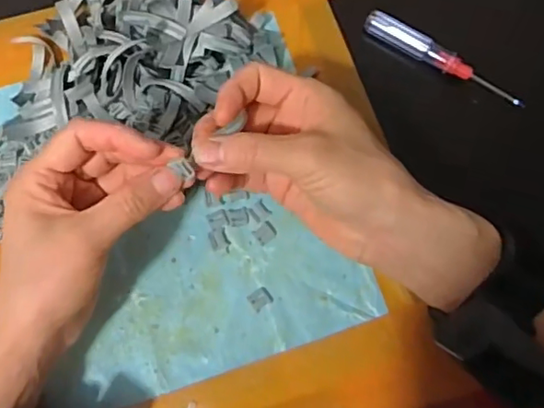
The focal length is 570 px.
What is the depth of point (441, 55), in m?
0.40
